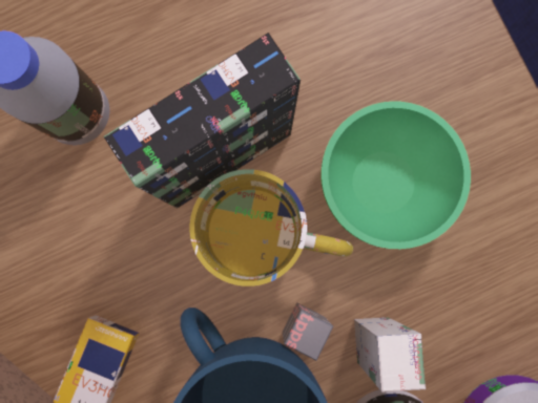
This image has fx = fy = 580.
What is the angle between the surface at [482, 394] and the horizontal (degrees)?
90

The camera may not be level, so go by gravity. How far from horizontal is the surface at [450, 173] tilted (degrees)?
70

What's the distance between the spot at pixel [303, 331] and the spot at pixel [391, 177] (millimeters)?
140

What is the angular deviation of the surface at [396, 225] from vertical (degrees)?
42

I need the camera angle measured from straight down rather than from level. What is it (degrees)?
5

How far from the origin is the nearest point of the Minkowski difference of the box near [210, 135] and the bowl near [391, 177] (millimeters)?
28

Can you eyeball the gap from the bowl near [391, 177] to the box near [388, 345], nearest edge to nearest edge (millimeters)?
50

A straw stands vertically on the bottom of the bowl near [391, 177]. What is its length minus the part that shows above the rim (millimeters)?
43

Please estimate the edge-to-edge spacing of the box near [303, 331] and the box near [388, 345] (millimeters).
22

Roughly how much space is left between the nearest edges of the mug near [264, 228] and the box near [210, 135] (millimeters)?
9

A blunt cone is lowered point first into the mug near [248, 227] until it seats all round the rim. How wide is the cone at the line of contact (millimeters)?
67

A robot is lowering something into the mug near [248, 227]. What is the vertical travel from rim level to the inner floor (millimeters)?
72

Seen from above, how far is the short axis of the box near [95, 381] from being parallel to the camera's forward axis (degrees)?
69

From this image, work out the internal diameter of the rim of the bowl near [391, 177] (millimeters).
92

